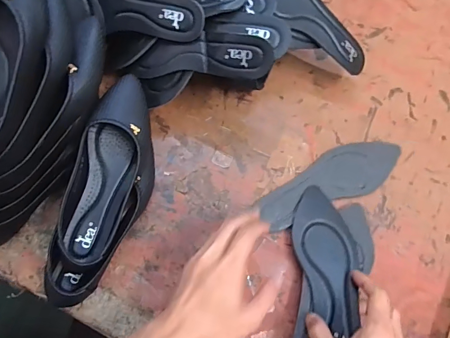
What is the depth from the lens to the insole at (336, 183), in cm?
51.0
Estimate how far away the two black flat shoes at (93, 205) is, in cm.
45.2
